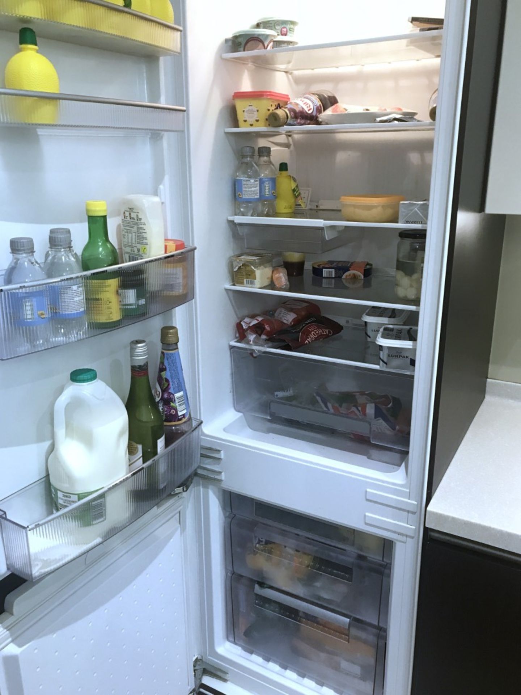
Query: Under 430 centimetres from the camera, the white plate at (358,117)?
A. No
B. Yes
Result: B.
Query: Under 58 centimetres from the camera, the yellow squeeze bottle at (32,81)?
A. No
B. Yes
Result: A.
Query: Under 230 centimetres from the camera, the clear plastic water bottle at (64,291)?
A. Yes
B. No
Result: A.
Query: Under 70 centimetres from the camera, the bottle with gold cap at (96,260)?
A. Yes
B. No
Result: B.
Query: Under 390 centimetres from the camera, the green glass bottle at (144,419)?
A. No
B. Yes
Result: B.
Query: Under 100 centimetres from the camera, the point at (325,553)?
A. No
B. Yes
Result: A.
